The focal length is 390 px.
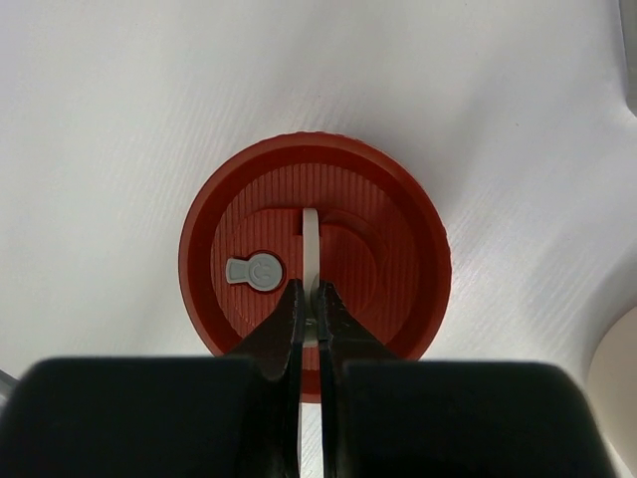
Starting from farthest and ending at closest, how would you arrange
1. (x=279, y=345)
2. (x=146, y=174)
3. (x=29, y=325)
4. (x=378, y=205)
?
(x=29, y=325) → (x=146, y=174) → (x=378, y=205) → (x=279, y=345)

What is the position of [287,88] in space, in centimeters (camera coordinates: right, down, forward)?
(-1.8, -8.2, 20.7)

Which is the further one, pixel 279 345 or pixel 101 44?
pixel 101 44

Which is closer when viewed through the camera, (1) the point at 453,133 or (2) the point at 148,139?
(1) the point at 453,133

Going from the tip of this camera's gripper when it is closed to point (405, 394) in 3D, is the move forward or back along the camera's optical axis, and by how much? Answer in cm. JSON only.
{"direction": "back", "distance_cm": 10.9}

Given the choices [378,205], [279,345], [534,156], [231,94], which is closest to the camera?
[279,345]

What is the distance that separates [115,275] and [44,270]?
2.22 inches

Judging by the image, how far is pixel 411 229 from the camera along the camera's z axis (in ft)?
0.56

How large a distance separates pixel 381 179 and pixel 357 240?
0.03 meters

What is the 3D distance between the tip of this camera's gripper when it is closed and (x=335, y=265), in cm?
2.9

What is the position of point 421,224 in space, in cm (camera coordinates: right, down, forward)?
(4.3, -0.8, 16.4)

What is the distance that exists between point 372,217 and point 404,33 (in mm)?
96

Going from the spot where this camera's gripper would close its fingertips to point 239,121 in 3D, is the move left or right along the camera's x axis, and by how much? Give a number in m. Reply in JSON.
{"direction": "left", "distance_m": 0.043}

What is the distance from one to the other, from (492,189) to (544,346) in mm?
93

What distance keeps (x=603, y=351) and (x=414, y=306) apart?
11.3 centimetres

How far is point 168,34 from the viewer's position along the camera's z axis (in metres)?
0.21

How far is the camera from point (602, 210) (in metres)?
0.19

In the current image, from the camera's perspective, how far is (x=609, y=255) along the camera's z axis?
19.7 centimetres

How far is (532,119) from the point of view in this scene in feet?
0.62

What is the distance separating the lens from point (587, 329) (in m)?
0.21

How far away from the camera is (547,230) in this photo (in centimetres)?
19.9

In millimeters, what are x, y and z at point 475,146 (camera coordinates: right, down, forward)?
(79, -49, 197)

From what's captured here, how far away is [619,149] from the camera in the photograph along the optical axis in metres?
0.18

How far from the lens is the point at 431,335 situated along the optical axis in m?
0.17

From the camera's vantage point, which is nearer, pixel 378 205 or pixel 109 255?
pixel 378 205

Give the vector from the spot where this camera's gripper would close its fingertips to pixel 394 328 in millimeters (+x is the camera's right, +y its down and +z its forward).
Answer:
(36, 20, 28)

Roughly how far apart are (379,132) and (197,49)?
0.11 m
